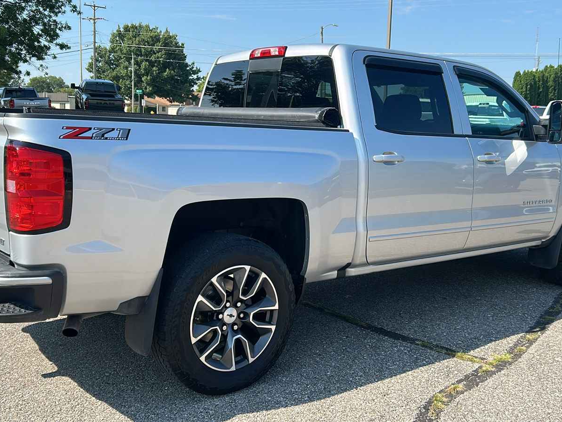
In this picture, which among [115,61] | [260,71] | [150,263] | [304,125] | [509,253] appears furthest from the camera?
[115,61]

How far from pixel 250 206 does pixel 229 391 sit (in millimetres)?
1054

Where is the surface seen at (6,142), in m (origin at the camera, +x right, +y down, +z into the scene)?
(-1.21, -0.30, 2.58)

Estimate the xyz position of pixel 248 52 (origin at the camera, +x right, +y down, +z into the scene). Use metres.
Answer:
(-0.26, -1.25, 4.63)

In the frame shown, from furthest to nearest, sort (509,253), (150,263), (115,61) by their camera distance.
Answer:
(115,61) → (509,253) → (150,263)

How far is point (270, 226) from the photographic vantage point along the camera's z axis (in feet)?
12.1

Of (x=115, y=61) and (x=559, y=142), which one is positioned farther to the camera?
(x=115, y=61)

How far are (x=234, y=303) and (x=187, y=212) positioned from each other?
0.55 meters

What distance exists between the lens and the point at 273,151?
3205 mm

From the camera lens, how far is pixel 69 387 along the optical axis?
319 cm

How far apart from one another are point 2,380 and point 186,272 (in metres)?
1.27

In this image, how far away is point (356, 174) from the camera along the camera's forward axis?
355 centimetres

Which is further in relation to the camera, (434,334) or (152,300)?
(434,334)

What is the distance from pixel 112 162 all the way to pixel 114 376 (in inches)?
53.3

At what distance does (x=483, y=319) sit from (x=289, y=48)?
8.10 feet

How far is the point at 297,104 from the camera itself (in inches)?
162

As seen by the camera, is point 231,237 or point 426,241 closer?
point 231,237

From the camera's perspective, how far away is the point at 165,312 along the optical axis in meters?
2.91

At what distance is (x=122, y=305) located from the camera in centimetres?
287

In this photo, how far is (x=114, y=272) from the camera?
2.75m

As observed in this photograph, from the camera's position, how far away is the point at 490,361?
3.65m

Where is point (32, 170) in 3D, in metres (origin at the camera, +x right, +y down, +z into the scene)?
(-1.06, -0.17, 2.51)

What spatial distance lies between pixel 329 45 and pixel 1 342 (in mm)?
2856
